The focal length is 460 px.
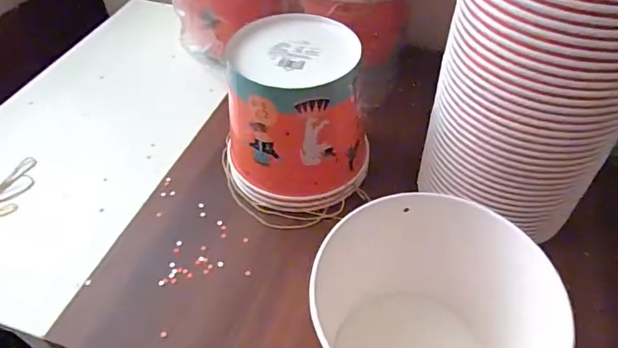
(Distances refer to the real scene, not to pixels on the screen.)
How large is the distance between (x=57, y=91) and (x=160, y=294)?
40.0 centimetres

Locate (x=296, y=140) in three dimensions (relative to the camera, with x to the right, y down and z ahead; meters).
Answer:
(-0.012, -0.032, 0.445)

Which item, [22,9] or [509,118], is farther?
[22,9]

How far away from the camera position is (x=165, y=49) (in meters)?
0.749

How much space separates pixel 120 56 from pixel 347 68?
45.7 centimetres

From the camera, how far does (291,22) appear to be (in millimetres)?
500

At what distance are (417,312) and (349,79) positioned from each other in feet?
0.717

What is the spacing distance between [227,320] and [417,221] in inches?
8.00

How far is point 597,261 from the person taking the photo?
47.1 cm

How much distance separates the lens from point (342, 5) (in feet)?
1.790

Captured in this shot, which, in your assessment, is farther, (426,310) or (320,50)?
(320,50)

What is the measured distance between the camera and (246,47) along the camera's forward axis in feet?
1.535

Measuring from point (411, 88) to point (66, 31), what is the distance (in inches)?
32.79

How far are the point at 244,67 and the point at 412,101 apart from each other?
28.8 cm

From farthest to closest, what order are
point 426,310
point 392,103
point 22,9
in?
point 22,9 > point 392,103 > point 426,310

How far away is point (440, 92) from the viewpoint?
445 millimetres

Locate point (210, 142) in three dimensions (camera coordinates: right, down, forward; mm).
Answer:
(-125, -40, 588)

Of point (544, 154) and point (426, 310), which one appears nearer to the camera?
point (426, 310)

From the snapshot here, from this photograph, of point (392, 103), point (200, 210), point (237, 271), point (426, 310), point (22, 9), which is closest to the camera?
point (426, 310)

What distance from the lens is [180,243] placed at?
48.7 cm

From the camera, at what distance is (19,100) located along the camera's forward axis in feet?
2.184

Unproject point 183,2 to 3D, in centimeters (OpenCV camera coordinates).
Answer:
(-16.9, -23.1, 62.7)

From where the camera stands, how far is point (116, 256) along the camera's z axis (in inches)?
18.94
